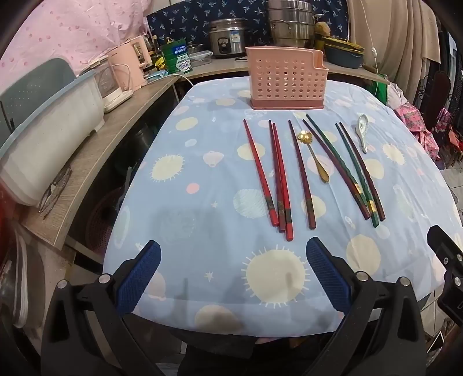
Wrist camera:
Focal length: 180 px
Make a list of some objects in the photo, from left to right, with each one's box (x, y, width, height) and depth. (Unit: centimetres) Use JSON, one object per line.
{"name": "clear plastic container", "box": [189, 51, 24, 16], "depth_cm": 75.5}
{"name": "red chopstick", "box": [243, 119, 35, 108], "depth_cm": 20.4}
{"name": "pink plastic basket", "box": [246, 47, 82, 63], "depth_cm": 31.4}
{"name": "red chopstick", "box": [269, 120, 17, 113], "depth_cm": 21.3}
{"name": "red chopstick", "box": [273, 123, 21, 118], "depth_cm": 18.9}
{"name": "dark brown chopstick", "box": [288, 120, 28, 109], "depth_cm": 21.5}
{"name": "gold spoon", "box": [297, 130, 32, 53], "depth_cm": 28.5}
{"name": "dark brown chopstick", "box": [302, 119, 68, 101], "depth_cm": 20.8}
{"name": "green chopstick", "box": [335, 123, 44, 105], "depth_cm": 17.8}
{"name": "dark brown chopstick", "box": [339, 121, 46, 100], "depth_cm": 18.5}
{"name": "white ceramic spoon", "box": [356, 114, 13, 40], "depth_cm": 30.1}

